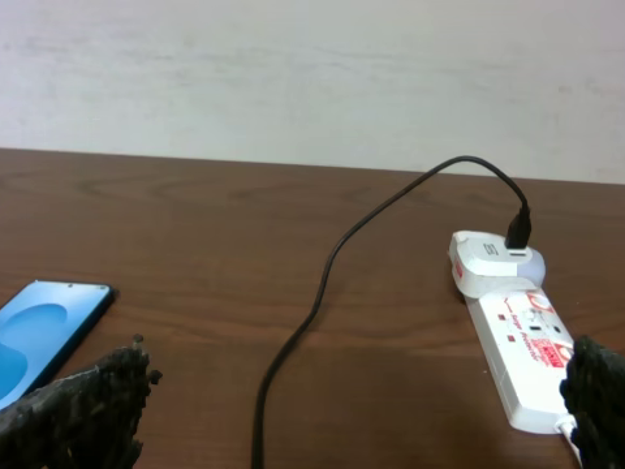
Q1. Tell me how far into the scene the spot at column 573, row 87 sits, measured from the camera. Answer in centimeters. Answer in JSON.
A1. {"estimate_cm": 51.8}

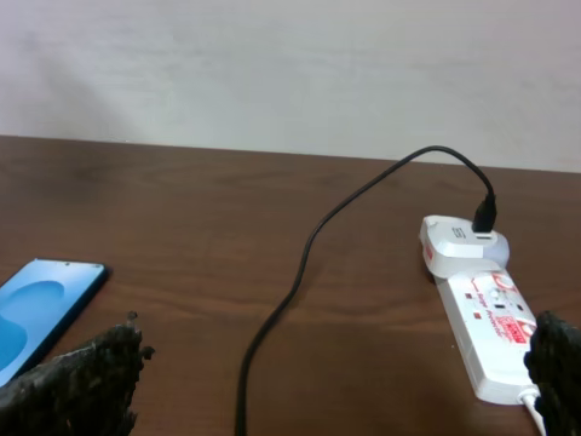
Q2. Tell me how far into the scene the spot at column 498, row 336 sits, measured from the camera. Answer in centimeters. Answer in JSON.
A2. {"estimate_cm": 27.2}

